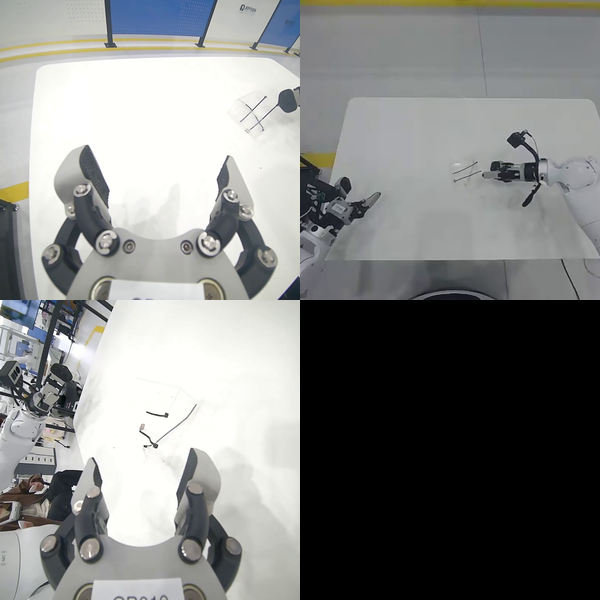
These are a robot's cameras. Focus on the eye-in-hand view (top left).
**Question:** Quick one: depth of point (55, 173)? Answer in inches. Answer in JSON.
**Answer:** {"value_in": 7.7}

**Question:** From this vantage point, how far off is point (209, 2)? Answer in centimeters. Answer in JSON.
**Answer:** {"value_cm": 166.1}

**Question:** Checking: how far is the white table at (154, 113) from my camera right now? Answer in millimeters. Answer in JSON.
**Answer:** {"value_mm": 293}

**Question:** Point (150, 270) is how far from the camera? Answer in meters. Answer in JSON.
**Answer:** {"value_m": 0.049}

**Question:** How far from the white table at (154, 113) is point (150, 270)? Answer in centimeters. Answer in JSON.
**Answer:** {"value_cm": 27.3}

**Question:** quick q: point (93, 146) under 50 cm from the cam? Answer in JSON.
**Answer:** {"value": true}

